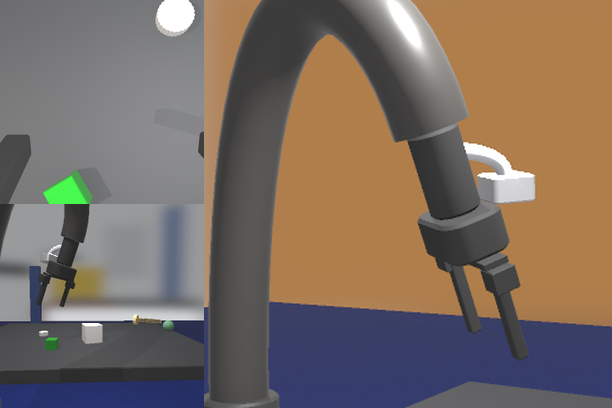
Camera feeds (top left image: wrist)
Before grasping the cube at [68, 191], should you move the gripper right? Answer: no
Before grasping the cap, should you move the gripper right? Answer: yes
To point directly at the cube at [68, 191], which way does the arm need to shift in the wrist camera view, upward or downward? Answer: down
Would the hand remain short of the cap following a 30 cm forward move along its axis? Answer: no
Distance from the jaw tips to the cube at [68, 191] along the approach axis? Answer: about 6.7 cm
